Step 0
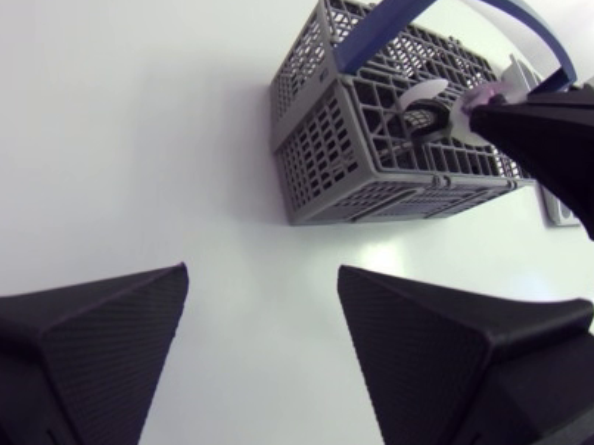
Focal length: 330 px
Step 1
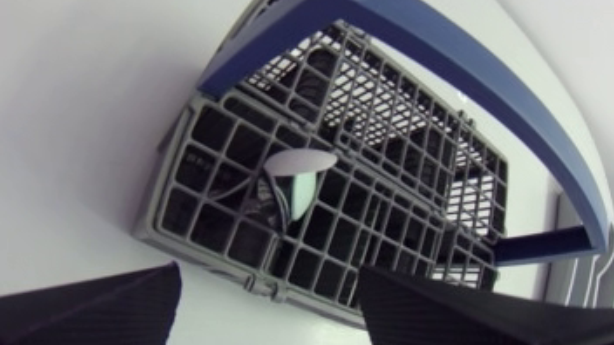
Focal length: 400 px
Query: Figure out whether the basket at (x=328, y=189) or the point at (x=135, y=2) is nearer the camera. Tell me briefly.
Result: That's the basket at (x=328, y=189).
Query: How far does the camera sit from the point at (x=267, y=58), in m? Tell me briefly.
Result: About 0.129 metres.
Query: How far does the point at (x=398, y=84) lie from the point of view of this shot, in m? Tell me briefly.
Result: That's 0.226 metres.
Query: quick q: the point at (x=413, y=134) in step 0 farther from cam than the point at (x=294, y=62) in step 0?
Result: Nope.
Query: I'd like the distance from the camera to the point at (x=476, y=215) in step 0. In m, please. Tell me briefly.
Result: I'd say 0.394 metres.
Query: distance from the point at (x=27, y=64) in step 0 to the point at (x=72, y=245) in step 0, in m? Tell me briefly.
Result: Just about 0.180 metres.
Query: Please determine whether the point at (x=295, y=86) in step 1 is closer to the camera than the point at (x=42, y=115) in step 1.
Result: Yep.
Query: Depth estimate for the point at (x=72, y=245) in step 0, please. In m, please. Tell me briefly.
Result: The depth is 0.198 metres.
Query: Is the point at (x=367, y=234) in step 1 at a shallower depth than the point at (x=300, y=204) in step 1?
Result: Nope.
